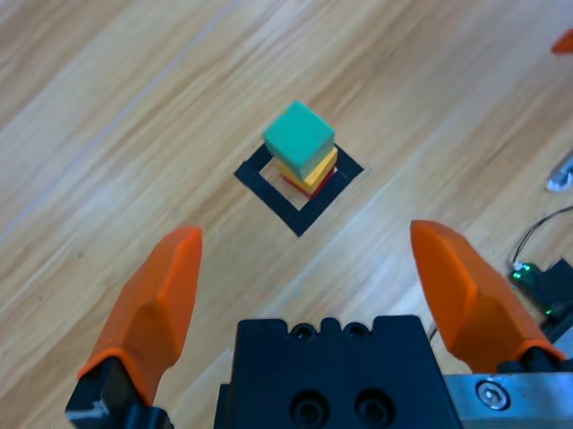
Judging from the image, how far is the spot at pixel (341,395) from the spot at pixel (198,103)? I need it in inches. A rough figure will do. Number only. 16
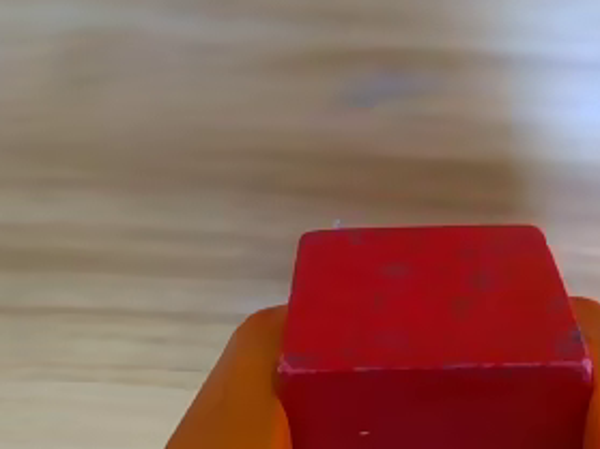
Judging from the image, how far is the spot at pixel (532,258) from the spot at pixel (465,413)? I need it in inches. A rough figure will do. Number only. 1
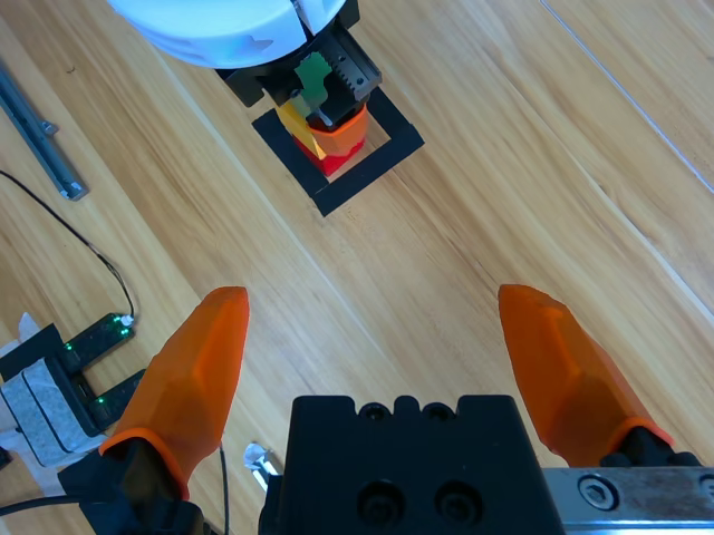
Judging from the image, how far is the spot at pixel (115,126) from the spot at pixel (380,340)? I need it in inches. A rough figure will do. Number only. 11
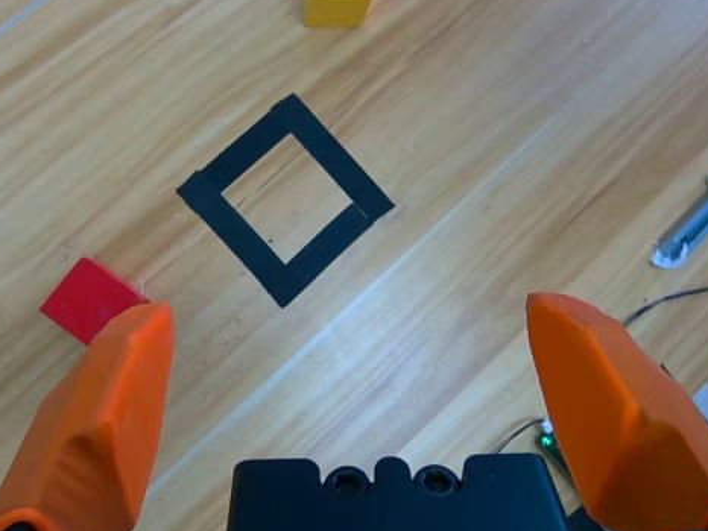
Judging from the image, how far is the spot at pixel (271,201) from the spot at pixel (32,173)? I need it in inches. A rough figure will do. Number only. 6
